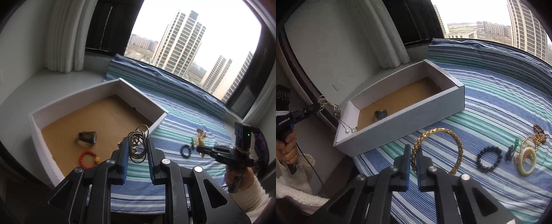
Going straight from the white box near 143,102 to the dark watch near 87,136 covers 299 millimeters.
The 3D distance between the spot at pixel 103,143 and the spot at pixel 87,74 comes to 558 millimeters.
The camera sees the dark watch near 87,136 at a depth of 335 millimeters.
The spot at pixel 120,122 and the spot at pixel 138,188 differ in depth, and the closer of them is the spot at pixel 138,188.
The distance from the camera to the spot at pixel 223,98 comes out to 939 millimeters.
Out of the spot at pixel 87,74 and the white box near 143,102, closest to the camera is the white box near 143,102.
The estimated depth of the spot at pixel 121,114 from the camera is 500 millimeters.
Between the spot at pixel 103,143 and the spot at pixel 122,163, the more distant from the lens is the spot at pixel 103,143.
